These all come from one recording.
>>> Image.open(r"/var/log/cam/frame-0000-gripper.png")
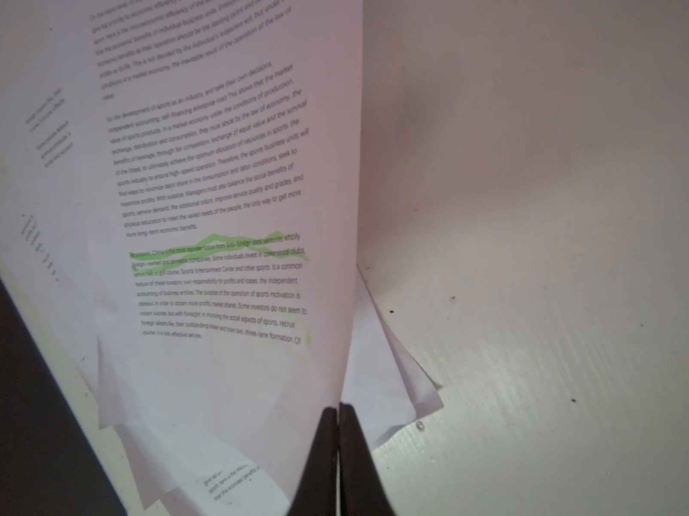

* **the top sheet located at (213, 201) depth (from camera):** 6.7 in
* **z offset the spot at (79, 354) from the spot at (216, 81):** 2.1 in
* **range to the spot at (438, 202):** 5.8 in
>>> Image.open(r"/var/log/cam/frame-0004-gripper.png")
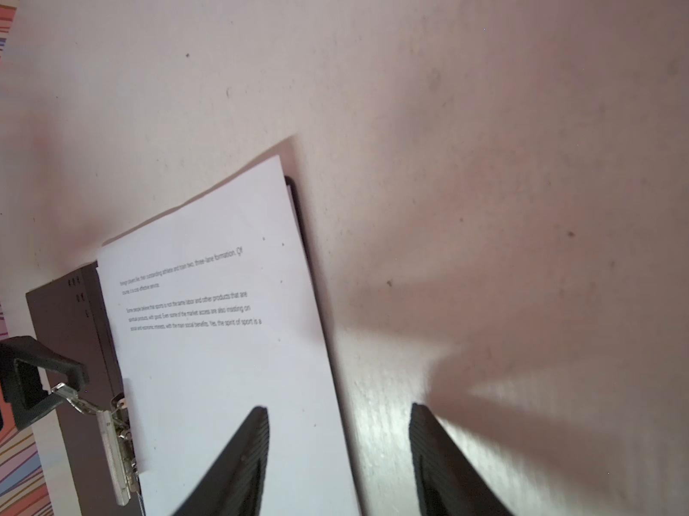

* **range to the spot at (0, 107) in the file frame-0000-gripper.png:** 8.0 in
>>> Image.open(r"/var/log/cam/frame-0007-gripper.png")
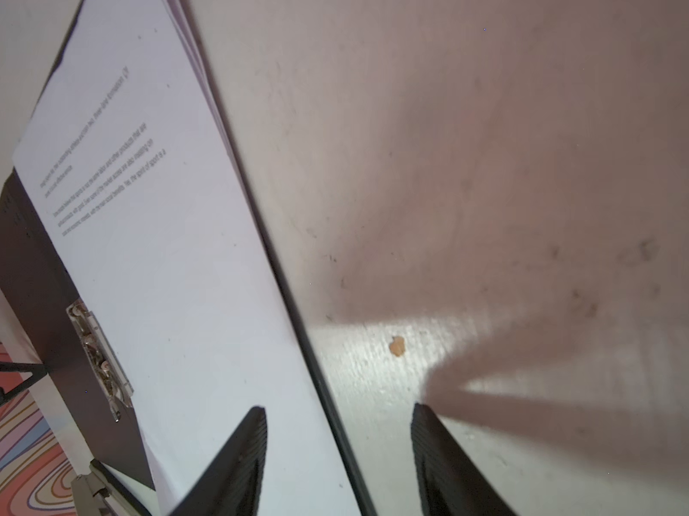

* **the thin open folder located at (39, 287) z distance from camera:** 11.0 in
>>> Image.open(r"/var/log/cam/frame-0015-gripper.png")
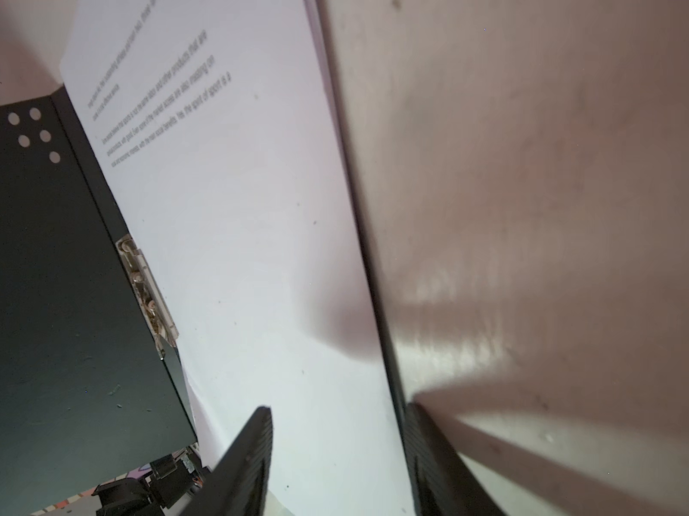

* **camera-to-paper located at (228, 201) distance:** 4.4 in
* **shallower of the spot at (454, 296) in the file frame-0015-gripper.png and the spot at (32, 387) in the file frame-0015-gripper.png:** the spot at (454, 296) in the file frame-0015-gripper.png
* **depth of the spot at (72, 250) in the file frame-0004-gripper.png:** 10.4 in
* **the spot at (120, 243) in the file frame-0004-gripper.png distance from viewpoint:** 8.0 in
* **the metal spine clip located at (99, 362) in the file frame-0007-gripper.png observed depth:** 9.8 in
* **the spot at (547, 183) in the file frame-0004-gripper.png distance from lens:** 2.9 in
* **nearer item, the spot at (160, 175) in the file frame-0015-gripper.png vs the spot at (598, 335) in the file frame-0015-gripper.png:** the spot at (598, 335) in the file frame-0015-gripper.png
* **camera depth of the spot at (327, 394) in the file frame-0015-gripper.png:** 4.9 in
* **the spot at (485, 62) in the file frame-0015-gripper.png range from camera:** 1.9 in
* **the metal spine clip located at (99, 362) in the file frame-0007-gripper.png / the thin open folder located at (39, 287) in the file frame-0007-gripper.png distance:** 4.4 in
